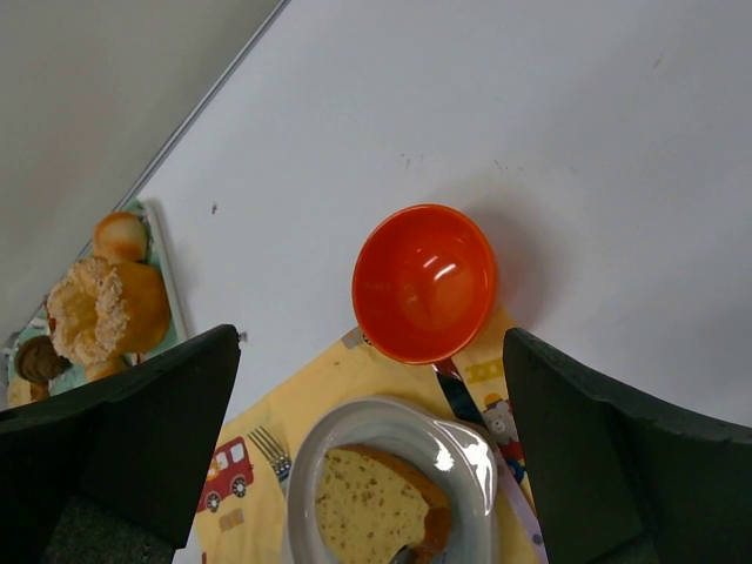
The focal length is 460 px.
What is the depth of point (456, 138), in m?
0.38
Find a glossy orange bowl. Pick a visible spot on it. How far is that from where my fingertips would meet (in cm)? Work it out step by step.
Where the fingertips would meet: pixel (368, 338), depth ≈ 14.9 cm
Glossy orange bowl: pixel (424, 282), depth ≈ 34.5 cm
Ahead = object depth - fingertip depth = 34.5 - 14.9 = 19.6 cm
Right of the fingertips ≈ 3.4 cm
Down from the fingertips ≈ -1.6 cm
Straight-line distance = √(ahead² + right² + down²) = √(19.6² + 3.4² + (-1.6)²) = 20.0 cm
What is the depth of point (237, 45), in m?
0.58
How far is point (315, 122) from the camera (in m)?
0.48
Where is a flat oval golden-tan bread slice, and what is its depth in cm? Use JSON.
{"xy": [370, 512], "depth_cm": 33.4}
